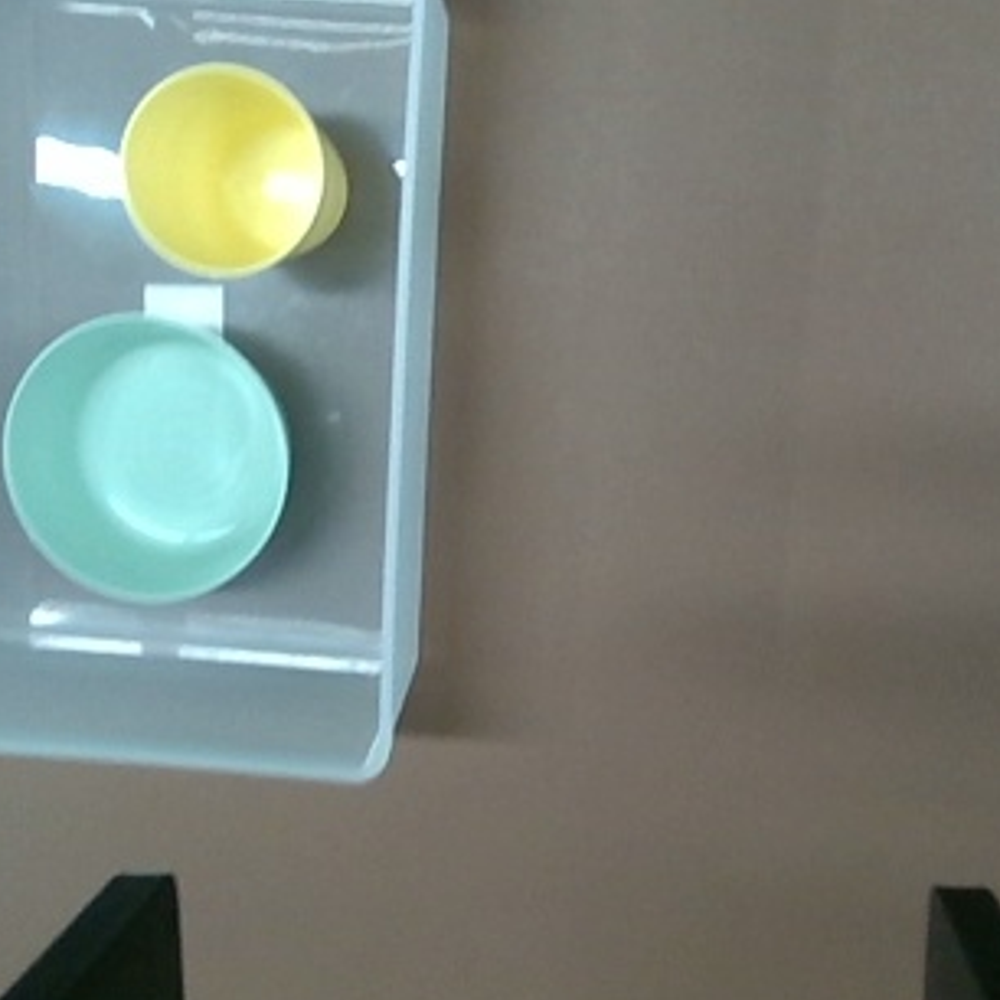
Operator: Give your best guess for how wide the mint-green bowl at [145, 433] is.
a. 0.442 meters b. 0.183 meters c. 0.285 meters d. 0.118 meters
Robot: d. 0.118 meters
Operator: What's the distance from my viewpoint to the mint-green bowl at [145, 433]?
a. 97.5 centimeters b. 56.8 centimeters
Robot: b. 56.8 centimeters
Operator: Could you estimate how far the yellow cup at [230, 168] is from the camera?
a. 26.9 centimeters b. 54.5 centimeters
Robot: b. 54.5 centimeters
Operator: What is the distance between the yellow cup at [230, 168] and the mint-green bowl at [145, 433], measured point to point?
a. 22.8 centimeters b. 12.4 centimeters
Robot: b. 12.4 centimeters
